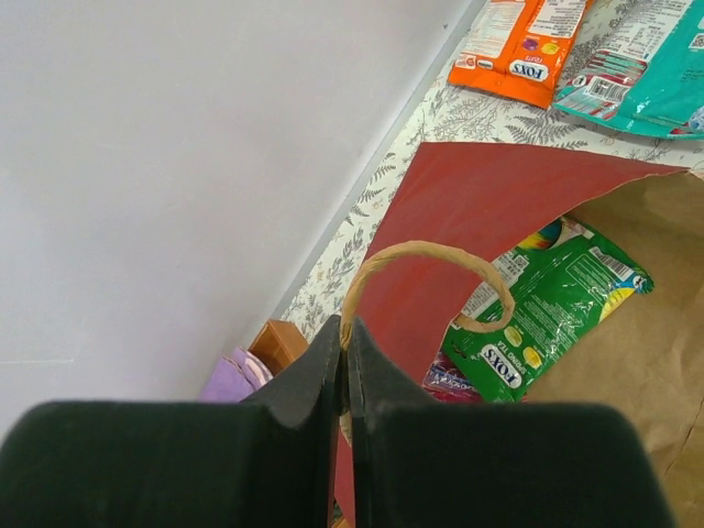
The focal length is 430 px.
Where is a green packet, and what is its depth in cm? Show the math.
Location: (568, 277)
Edges: (459, 370), (611, 243)
Size in the image = sqrt((611 - 459)^2 + (370 - 243)^2) = 198 px
Real size: about 16.5 cm
Distance from the camera = focal length * real size / size in the image = 430 * 16.5 / 198 = 35.8 cm
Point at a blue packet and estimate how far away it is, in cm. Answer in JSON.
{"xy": [639, 87], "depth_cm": 36.5}
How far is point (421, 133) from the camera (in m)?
0.549
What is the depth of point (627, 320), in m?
0.355
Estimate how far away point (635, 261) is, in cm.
34.3
